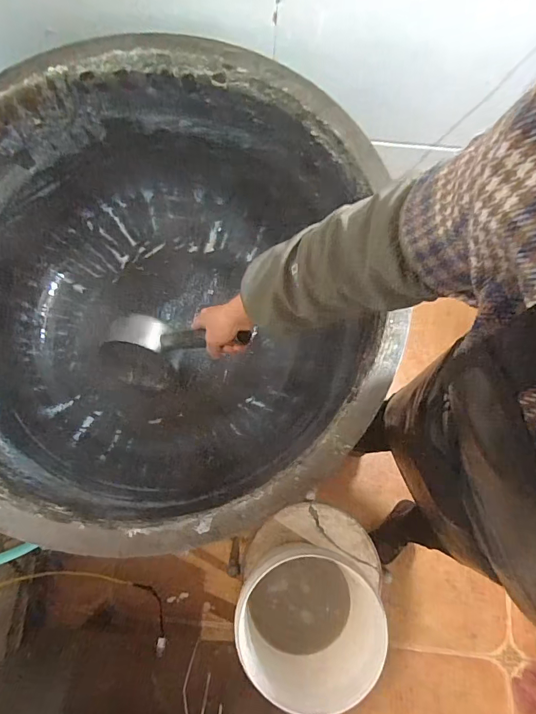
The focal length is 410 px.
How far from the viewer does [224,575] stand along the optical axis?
3.993 ft

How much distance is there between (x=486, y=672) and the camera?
1198 millimetres

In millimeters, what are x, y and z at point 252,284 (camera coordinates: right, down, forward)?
(-23, -84, 502)

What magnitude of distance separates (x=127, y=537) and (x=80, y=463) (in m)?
0.280

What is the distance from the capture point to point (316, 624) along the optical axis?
756 millimetres

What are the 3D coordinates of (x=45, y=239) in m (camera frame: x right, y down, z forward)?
(-0.475, -0.243, 0.856)

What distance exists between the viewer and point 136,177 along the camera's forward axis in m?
0.879

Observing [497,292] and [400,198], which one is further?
[400,198]

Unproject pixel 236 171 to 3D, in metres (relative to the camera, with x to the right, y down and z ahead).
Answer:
(-0.070, -0.364, 0.849)

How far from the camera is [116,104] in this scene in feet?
2.478

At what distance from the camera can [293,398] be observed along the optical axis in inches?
32.23

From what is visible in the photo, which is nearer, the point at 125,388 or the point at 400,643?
the point at 125,388

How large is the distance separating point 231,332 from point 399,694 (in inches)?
50.01

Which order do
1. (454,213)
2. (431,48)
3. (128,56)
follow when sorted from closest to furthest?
(454,213) < (128,56) < (431,48)

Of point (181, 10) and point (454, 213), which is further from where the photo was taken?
point (181, 10)

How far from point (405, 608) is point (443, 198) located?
1.296 metres

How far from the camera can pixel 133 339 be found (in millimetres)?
754

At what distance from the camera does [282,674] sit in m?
0.639

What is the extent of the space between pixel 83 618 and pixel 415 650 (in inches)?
39.12

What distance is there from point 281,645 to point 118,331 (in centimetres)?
67.4

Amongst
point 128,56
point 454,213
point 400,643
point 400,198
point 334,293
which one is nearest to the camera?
point 454,213

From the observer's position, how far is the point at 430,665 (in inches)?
46.84

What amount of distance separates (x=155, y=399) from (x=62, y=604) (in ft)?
2.667
